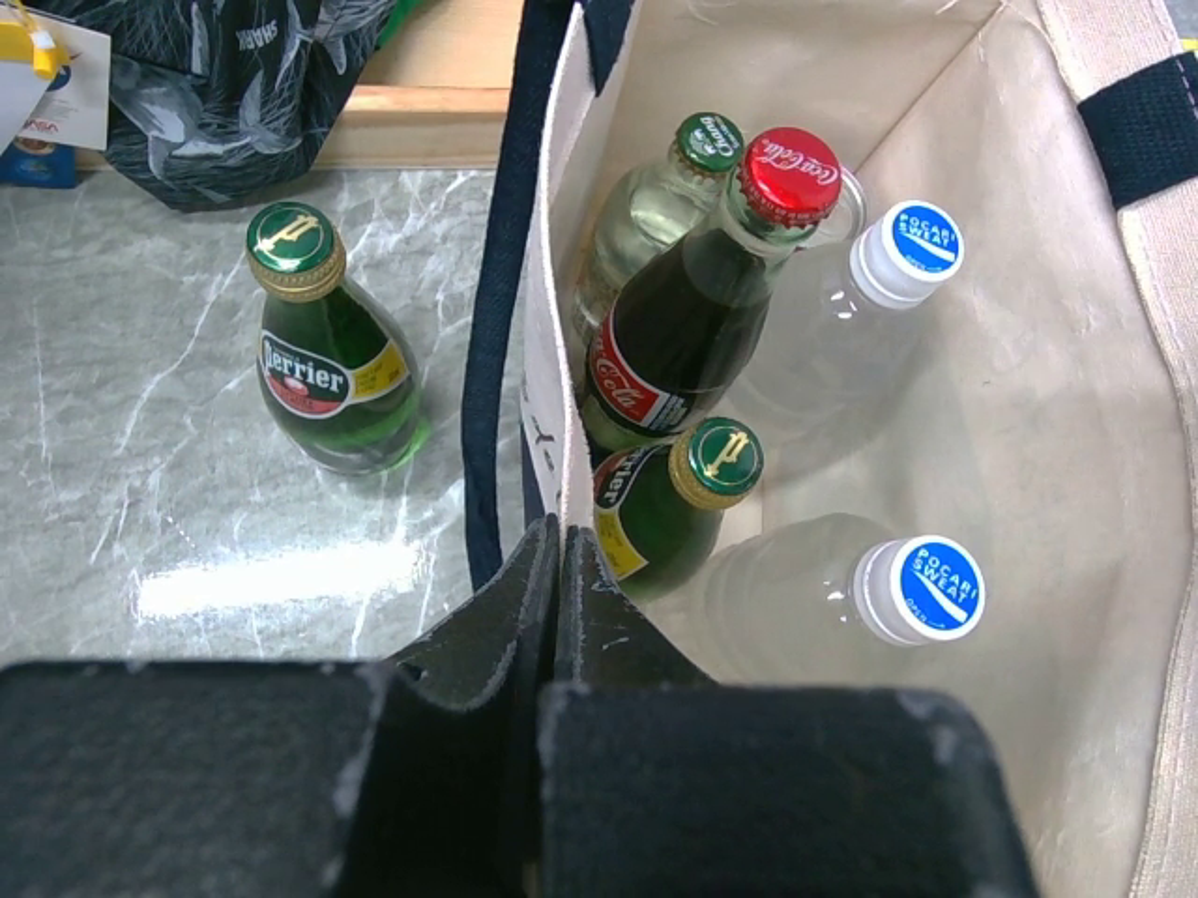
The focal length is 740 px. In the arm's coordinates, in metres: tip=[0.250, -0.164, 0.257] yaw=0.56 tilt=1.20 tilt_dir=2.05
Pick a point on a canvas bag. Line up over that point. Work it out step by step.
Canvas bag: pixel (1037, 440)
Going straight down, the gripper lands at: (483, 630)
Gap right in the image ≈ 0.170 m
Gap up in the image ≈ 0.054 m
Image right, in the arm's axes = (cos(yaw), sin(yaw)) = (cos(0.56), sin(0.56)) = (0.847, 0.531)
Image up, in the arm's axes = (-sin(yaw), cos(yaw)) = (-0.531, 0.847)
Move = gap right × image right + gap up × image up = 0.170 × (0.847, 0.531) + 0.054 × (-0.531, 0.847) = (0.115, 0.136) m
Target = tip + move = (0.250, -0.164) + (0.115, 0.136) = (0.365, -0.028) m
Distance to move = √(0.115² + 0.136²) = 0.178 m
Already lined up (within 0.02 m)? 0.178 ≥ 0.02, so no
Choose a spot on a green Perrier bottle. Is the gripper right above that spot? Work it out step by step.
Green Perrier bottle: pixel (663, 496)
Going straight down, the gripper lands at: (483, 630)
Gap right in the image ≈ 0.049 m
Gap up in the image ≈ 0.037 m
Image right, in the arm's axes = (cos(yaw), sin(yaw)) = (cos(0.56), sin(0.56)) = (0.847, 0.531)
Image up, in the arm's axes = (-sin(yaw), cos(yaw)) = (-0.531, 0.847)
Move = gap right × image right + gap up × image up = 0.049 × (0.847, 0.531) + 0.037 × (-0.531, 0.847) = (0.022, 0.057) m
Target = tip + move = (0.250, -0.164) + (0.022, 0.057) = (0.272, -0.107) m
Distance to move = √(0.022² + 0.057²) = 0.061 m
Lined up (within 0.02 m)? 0.061 ≥ 0.02, so no
